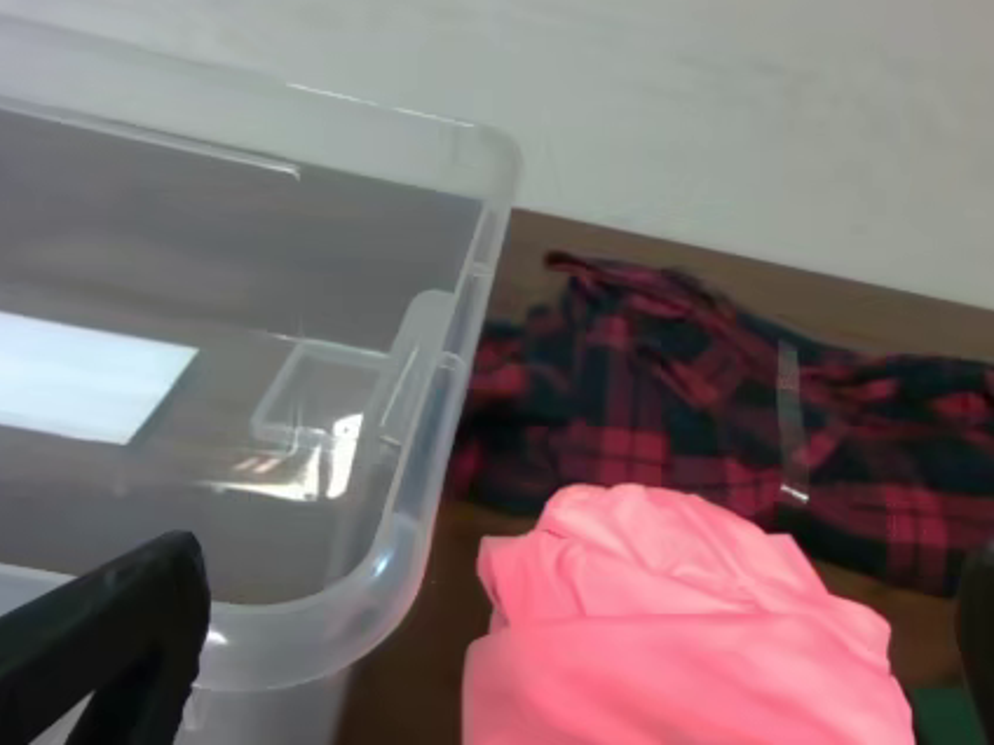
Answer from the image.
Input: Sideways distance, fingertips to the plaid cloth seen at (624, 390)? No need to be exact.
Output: Right 0.02 metres.
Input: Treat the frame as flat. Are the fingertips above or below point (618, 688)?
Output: Above.
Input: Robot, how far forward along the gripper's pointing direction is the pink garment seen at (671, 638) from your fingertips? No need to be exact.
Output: 0.11 metres.
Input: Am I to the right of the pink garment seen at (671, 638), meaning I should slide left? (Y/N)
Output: N.
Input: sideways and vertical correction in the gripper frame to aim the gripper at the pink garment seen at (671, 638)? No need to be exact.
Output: Right 0.03 metres, then down 0.13 metres.
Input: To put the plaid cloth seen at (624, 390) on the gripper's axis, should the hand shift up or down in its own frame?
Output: Down.
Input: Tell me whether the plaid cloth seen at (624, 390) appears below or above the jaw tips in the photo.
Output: Above.
